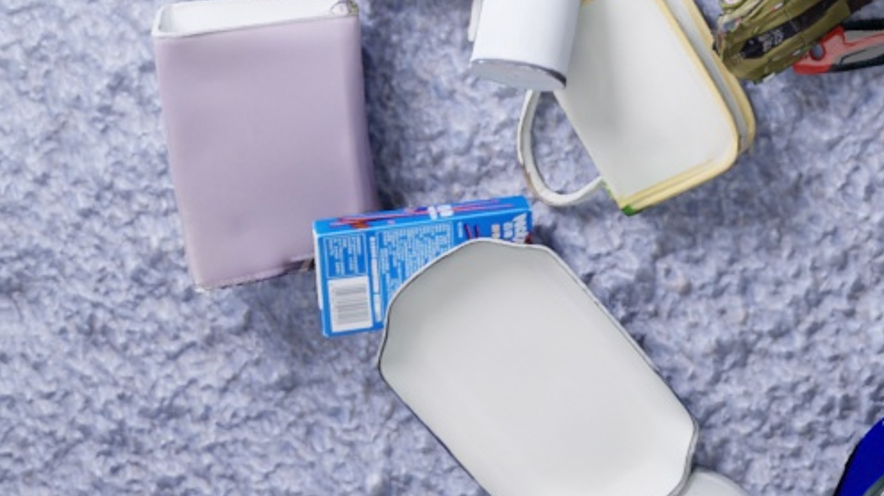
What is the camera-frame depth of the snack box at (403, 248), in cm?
119.1
